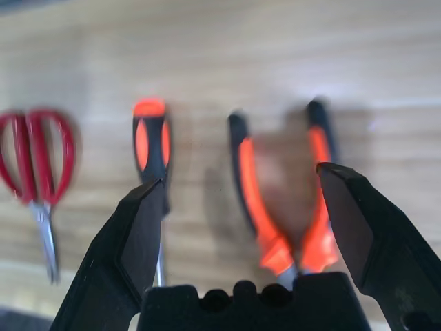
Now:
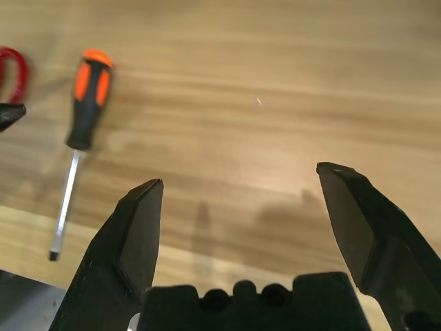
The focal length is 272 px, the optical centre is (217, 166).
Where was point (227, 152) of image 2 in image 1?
hidden
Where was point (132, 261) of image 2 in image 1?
on the gripper
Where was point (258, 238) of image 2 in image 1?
hidden
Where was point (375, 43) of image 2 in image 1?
out of view
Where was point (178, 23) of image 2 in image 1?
[232, 31]
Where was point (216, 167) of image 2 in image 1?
hidden
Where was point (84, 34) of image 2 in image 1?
[118, 70]
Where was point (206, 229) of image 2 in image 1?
hidden
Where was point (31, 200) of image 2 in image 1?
hidden
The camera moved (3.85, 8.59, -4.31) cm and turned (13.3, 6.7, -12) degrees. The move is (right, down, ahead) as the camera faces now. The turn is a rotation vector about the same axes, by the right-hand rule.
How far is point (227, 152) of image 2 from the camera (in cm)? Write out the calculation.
Match in image 1: hidden, so can't triangulate
Depth ≈ 21.5 cm
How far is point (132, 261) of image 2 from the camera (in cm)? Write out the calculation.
Match in image 1: it moves with the camera, so can't triangulate
Depth ≈ 8.4 cm
